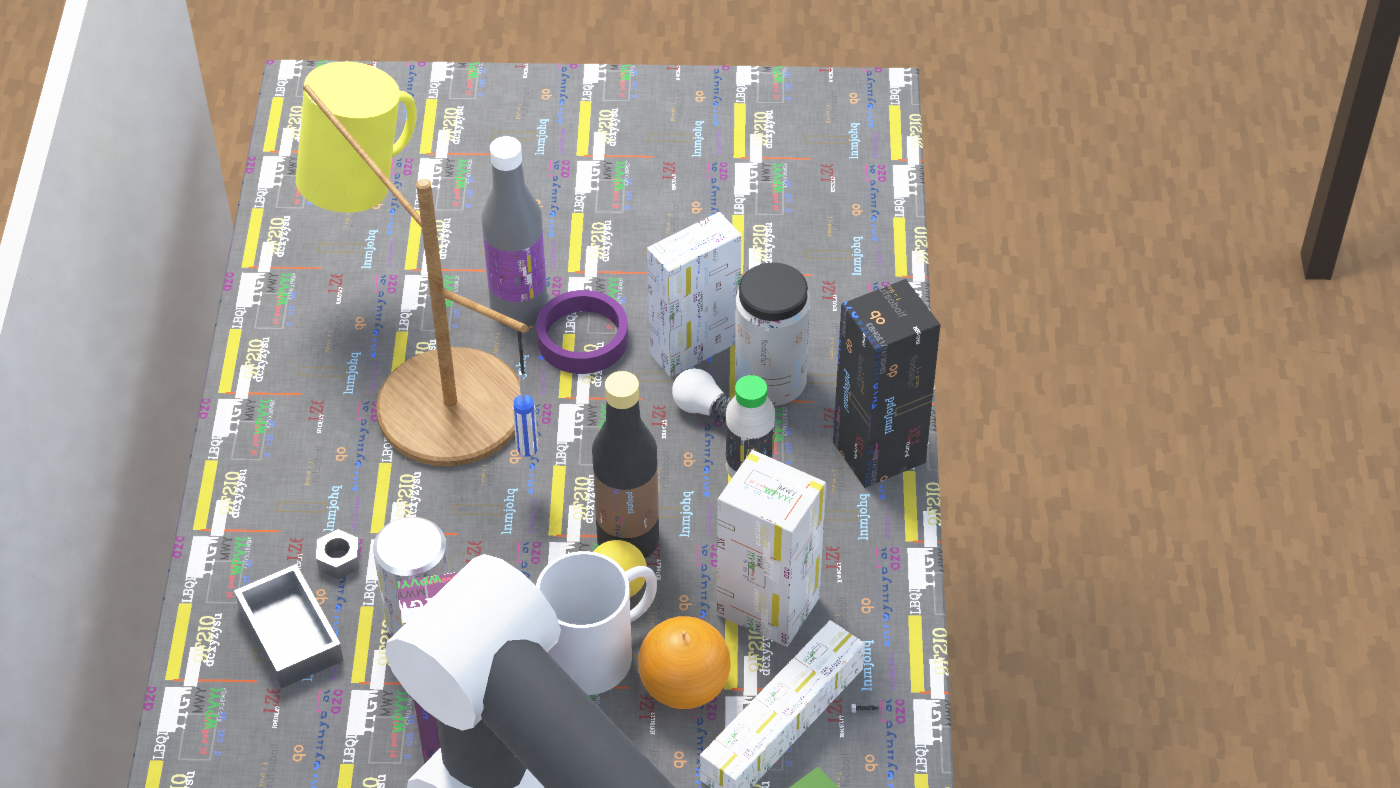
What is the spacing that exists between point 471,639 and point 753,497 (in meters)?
0.412

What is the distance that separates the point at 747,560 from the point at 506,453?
13.10 inches

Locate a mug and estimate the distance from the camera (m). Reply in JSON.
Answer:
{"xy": [591, 601], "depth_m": 2.351}

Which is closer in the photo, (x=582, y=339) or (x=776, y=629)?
(x=776, y=629)

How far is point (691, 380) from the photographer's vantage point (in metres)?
2.510

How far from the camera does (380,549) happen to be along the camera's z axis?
2.282 meters

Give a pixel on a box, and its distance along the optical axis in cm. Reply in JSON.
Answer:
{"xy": [885, 382], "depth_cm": 236.3}

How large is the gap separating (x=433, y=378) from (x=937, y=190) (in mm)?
1646

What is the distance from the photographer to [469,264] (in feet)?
8.758

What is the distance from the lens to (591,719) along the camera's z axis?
1.899 m

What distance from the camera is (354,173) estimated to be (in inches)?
95.84

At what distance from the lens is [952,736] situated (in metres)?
3.386

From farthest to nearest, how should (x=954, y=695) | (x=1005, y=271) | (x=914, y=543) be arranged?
1. (x=1005, y=271)
2. (x=954, y=695)
3. (x=914, y=543)

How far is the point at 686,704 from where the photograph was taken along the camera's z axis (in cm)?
228.0

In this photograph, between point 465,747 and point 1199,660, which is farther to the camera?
point 1199,660

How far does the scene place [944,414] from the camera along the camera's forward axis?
3740 millimetres

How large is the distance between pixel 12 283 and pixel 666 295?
636 mm

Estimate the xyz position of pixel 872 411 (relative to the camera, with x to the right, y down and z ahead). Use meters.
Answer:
(0.163, 0.016, 2.388)

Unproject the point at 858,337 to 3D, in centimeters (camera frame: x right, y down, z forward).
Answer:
(14.7, -5.2, 234.6)
